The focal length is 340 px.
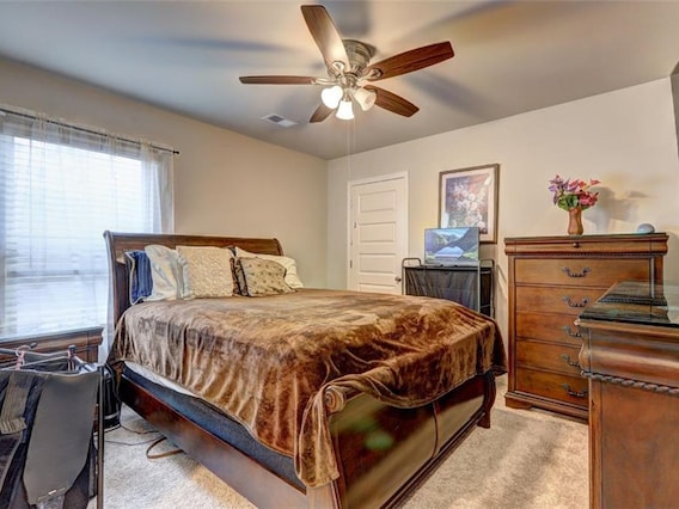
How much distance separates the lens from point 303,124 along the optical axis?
3721mm

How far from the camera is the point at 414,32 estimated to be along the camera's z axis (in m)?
2.14

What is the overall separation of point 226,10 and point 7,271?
7.72 feet

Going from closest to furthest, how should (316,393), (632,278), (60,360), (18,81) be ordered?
1. (316,393)
2. (60,360)
3. (632,278)
4. (18,81)

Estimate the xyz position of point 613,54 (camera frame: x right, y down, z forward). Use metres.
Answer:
(1.91, -1.40, 2.32)

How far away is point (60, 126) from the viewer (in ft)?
9.15

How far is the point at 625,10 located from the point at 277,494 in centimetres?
305

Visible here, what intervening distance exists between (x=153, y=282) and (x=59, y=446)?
156 centimetres

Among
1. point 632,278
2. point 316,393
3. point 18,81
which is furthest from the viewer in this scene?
point 18,81

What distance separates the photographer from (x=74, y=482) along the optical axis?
4.69 ft

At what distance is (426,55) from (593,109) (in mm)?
2089

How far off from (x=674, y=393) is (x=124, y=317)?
293 cm

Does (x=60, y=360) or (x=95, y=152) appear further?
(x=95, y=152)

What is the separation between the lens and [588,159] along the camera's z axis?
2.99 meters

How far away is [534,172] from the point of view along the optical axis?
330cm

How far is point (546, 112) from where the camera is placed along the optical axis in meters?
3.21

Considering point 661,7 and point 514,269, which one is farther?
point 514,269

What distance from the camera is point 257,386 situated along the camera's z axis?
56.3 inches

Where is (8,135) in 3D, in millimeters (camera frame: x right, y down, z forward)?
(-2351, -849, 2565)

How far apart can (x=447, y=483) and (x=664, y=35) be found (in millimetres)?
2995

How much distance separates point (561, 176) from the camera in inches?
124

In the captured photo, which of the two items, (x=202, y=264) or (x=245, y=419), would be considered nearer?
(x=245, y=419)

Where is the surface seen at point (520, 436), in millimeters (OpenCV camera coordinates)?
(1205, 1209, 2239)
